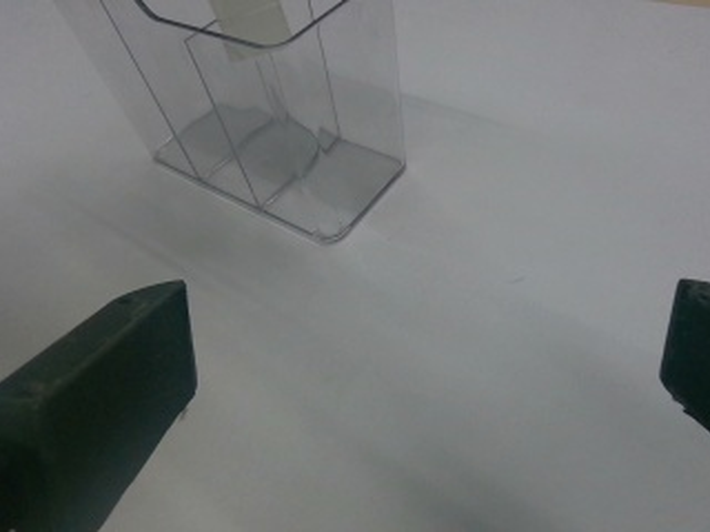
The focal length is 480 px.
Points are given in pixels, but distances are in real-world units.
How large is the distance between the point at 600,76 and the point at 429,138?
0.325ft

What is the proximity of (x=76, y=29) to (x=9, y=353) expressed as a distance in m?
0.133

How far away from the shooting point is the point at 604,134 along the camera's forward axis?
0.715 ft

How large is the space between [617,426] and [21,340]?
221 mm

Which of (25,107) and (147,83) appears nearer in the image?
(147,83)

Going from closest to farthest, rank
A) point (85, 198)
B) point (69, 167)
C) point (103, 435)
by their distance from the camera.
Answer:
point (103, 435)
point (85, 198)
point (69, 167)

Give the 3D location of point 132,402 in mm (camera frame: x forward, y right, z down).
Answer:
(72, -32, 20)

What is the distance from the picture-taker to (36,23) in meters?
0.411

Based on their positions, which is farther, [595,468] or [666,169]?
[666,169]

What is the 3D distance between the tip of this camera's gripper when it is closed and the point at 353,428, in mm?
64

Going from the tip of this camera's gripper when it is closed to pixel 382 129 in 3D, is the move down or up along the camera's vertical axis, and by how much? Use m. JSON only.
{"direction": "up", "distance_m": 0.062}

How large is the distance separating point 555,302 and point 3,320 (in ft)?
0.724

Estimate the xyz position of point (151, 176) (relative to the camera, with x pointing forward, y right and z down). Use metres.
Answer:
(0.252, -0.103, -0.046)

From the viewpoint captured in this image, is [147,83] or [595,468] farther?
[147,83]

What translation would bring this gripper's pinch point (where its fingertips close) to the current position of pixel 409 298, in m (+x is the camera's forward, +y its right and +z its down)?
(0.069, 0.006, 0.006)

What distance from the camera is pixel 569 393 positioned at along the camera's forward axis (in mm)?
149

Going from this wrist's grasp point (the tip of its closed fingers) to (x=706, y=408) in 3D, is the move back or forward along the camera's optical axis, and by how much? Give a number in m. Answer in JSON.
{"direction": "back", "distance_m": 0.036}

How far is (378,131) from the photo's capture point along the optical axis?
194 mm

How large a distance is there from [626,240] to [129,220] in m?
0.218

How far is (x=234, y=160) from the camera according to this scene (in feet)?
0.647

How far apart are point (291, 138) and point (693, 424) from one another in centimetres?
15.1

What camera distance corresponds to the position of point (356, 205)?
205 mm

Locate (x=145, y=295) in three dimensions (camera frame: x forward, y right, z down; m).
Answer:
(0.081, -0.034, 0.005)

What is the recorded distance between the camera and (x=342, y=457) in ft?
0.488

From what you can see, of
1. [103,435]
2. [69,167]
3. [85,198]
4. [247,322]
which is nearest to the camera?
[103,435]

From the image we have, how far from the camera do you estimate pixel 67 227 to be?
23.7 cm

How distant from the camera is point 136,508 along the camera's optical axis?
0.150 m
